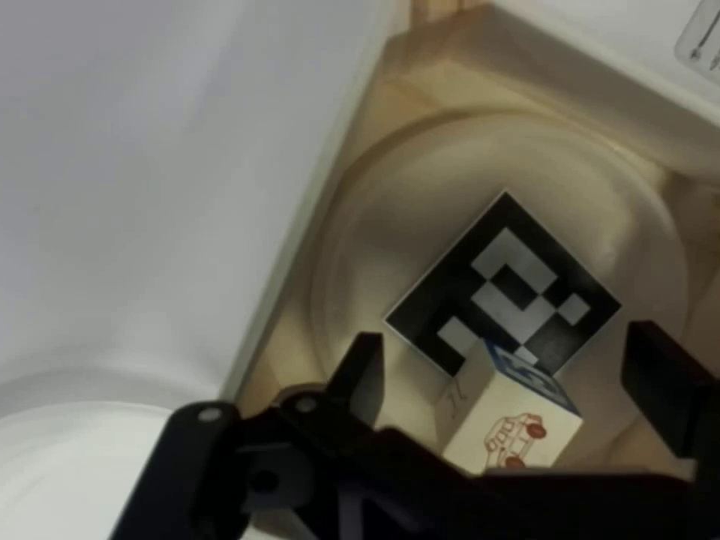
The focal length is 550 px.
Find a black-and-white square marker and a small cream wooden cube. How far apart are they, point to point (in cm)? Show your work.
Black-and-white square marker: at (507, 291), depth: about 16.8 cm
Small cream wooden cube: at (507, 415), depth: about 14.8 cm
Offset in the image plane: about 3.3 cm
Depth offset = 16.8 - 14.8 = 2.0 cm
Straight-line distance = sqrt(offset in the image plane^2 + depth offset^2) = sqrt(3.3^2 + 2.0^2) = 3.9 cm
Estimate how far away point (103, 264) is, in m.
0.166
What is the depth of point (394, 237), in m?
0.160
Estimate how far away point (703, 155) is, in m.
0.156
